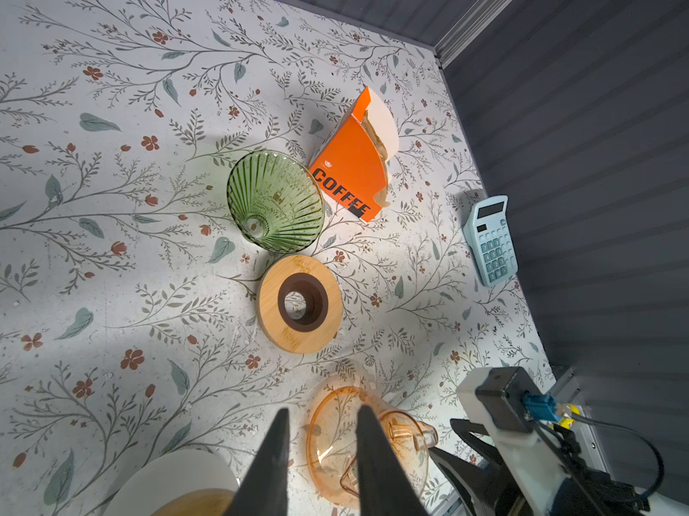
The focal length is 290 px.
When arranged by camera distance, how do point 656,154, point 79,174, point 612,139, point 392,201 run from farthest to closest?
point 612,139
point 656,154
point 392,201
point 79,174

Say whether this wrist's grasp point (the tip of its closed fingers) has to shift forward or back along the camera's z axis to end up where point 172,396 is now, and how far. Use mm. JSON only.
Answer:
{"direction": "forward", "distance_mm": 152}

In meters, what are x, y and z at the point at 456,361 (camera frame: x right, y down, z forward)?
(0.168, 0.148, 0.455)

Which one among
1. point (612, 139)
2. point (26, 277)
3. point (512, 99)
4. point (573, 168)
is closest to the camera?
point (26, 277)

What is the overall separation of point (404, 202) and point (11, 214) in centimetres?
45.8

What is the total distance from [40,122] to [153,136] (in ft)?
0.288

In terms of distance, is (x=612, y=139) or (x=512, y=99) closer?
(x=612, y=139)

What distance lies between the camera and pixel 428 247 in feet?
1.604

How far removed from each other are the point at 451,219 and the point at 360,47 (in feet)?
1.097

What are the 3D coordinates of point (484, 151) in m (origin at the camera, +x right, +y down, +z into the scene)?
(0.321, -0.231, 0.701)

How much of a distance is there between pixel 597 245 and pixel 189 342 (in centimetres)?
69.3

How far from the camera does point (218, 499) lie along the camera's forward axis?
0.169 m

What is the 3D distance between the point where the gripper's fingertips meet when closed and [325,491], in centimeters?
26.8

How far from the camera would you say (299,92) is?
421mm

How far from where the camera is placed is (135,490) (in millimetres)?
197

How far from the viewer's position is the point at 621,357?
1.886ft

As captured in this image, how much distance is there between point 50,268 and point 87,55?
20.7 cm

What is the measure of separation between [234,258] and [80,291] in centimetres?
13.1

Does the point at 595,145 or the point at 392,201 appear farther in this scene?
the point at 595,145

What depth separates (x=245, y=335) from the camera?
294mm

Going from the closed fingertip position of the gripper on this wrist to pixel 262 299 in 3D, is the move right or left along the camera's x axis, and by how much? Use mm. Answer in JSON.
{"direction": "left", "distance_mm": 75}

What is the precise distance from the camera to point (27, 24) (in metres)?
0.251

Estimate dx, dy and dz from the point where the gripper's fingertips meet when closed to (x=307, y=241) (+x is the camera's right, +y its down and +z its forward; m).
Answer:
(-0.028, -0.065, 0.183)

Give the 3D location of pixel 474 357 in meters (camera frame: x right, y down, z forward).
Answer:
(0.206, 0.149, 0.481)

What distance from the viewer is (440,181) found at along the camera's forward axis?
1.826ft

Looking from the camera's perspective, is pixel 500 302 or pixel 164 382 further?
pixel 500 302

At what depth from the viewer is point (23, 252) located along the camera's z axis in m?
0.212
